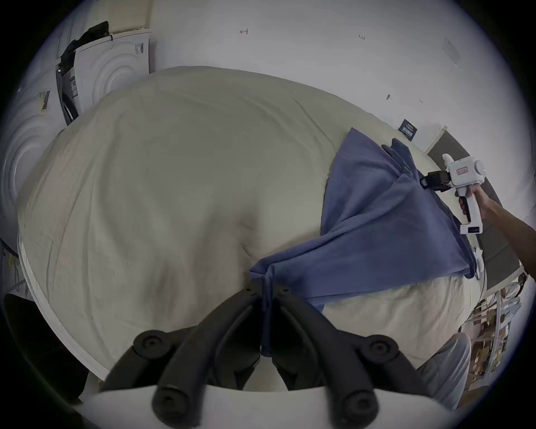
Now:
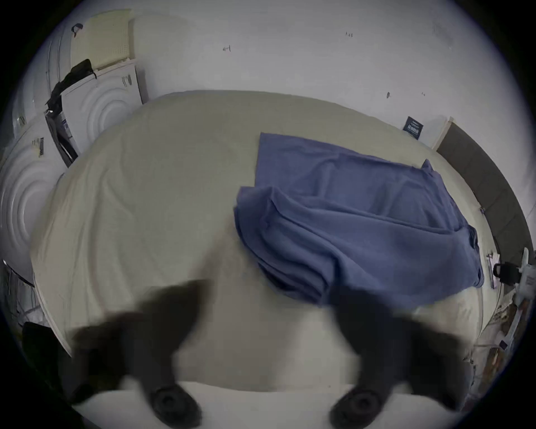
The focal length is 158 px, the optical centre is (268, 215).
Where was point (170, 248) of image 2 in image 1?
[213, 166]
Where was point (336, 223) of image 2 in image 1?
[354, 171]
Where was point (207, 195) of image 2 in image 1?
[245, 134]
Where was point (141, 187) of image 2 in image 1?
[170, 124]
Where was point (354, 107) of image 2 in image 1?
[355, 103]
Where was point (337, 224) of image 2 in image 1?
[355, 172]
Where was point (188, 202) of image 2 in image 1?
[228, 136]
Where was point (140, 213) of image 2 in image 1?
[173, 141]
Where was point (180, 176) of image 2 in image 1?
[214, 119]
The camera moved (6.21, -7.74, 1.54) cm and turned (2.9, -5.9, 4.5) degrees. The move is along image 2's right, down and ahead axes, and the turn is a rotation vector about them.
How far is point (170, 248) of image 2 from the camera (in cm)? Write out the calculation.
In image 1: (213, 166)
Lens distortion: too large to triangulate
Estimated depth ≈ 15.3 cm
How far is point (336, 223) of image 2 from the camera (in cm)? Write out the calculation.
In image 1: (354, 171)
Lens distortion: too large to triangulate
Estimated depth ≈ 18.6 cm
